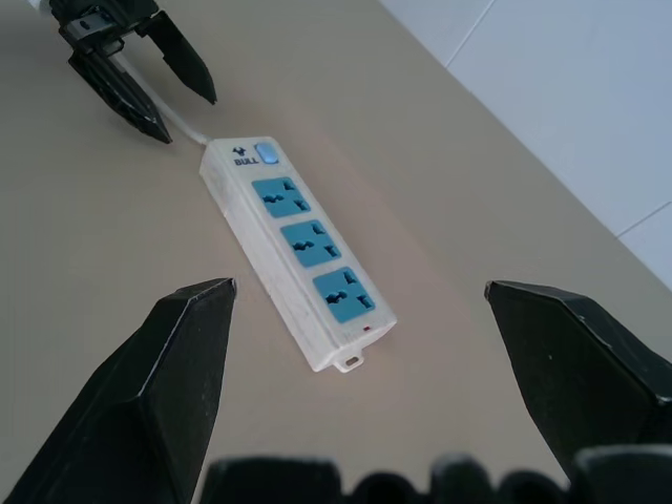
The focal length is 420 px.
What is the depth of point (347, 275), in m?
0.303
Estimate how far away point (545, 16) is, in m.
0.574
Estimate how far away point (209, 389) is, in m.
0.084
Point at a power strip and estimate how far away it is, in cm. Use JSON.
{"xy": [334, 312], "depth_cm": 27.5}
